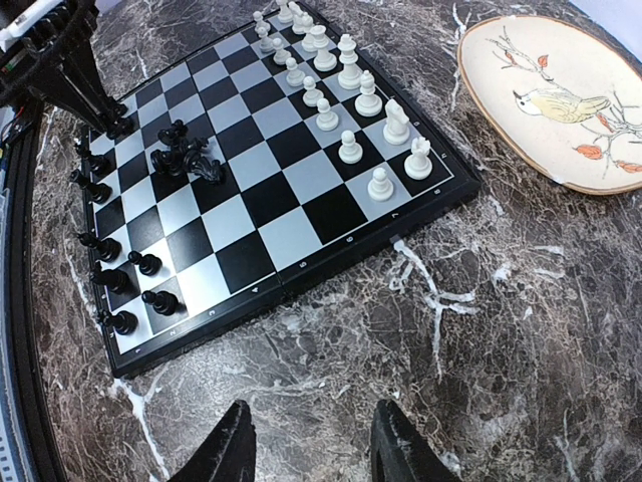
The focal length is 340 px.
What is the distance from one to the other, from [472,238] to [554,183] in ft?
0.273

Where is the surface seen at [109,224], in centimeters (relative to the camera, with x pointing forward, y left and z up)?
(24.9, 16.6, 1.4)

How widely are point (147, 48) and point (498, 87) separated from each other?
0.412 meters

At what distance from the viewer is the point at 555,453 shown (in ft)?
0.483

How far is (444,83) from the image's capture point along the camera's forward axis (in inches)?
10.00

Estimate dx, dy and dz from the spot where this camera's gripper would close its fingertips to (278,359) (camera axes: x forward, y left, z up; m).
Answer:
(0.111, 0.021, -0.021)

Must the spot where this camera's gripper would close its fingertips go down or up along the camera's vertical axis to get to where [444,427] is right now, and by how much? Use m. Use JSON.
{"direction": "down", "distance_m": 0.056}

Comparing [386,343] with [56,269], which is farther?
[56,269]

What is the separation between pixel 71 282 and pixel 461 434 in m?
0.329

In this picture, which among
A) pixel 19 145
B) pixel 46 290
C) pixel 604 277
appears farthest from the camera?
pixel 19 145

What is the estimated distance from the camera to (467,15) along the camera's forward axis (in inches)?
11.12

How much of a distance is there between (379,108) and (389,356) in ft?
0.549

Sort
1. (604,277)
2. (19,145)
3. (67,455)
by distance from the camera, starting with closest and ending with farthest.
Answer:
(604,277), (67,455), (19,145)

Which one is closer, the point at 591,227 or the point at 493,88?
the point at 591,227

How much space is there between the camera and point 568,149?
7.95 inches

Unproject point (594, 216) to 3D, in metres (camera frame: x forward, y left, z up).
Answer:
(0.191, -0.205, 0.018)

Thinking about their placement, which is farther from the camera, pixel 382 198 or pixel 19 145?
pixel 19 145

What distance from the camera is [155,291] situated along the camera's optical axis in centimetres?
21.9

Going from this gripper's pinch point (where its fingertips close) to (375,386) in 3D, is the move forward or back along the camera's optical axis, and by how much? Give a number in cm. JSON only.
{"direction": "forward", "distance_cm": 9.4}

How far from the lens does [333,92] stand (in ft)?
0.816

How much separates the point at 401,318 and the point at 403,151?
0.357 feet

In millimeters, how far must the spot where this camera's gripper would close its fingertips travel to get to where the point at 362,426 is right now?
108

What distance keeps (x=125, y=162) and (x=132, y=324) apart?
5.79 inches

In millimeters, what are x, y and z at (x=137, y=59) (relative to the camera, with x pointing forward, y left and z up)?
(364, 225, 235)

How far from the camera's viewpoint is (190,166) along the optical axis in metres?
0.236

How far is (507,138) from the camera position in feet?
0.640

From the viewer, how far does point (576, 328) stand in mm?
171
